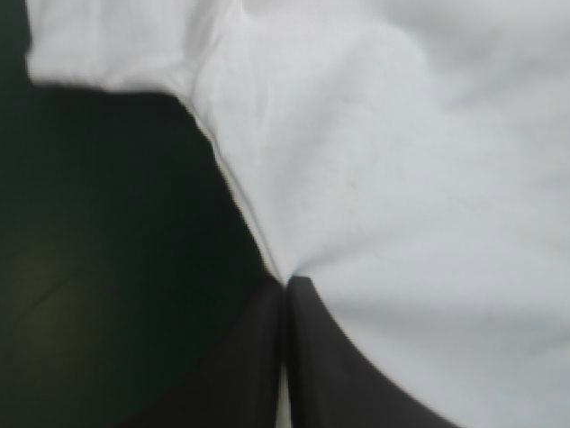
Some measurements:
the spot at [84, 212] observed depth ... 21 cm.
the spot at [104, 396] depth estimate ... 22 cm.
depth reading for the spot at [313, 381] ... 7 cm.
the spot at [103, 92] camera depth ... 20 cm.
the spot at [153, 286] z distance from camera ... 22 cm.
